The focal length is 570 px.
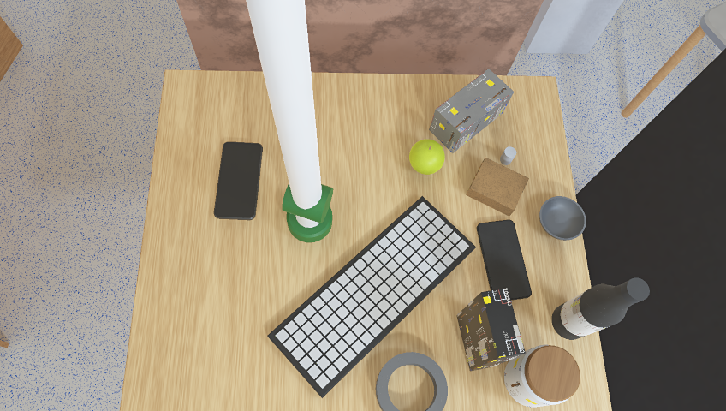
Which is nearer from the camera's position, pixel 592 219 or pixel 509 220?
pixel 509 220

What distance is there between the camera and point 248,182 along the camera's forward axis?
3.320 feet

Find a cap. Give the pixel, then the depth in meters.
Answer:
[508,156], 1.033 meters

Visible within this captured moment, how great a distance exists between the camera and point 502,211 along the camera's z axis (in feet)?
3.337

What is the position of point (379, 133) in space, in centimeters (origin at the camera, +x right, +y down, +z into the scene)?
(3.1, -13.6, 107.3)

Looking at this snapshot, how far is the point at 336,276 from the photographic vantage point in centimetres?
95.1

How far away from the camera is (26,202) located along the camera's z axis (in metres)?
1.646

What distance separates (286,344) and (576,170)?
1.222 m

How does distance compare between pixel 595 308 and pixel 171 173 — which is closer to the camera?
pixel 595 308

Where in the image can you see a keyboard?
(370,295)

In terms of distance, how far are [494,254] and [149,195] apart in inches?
23.97

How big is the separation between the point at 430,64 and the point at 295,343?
83.7cm

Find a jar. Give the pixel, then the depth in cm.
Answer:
(542, 376), 81.4 cm

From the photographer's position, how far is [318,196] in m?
0.856

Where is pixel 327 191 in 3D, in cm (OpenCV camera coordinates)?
(-5.5, -2.2, 88.1)

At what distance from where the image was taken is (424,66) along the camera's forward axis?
1.454m

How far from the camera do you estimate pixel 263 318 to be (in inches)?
36.74

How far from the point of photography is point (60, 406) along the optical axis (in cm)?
145.0

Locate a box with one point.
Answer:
(470,110)

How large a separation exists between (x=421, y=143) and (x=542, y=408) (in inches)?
18.77
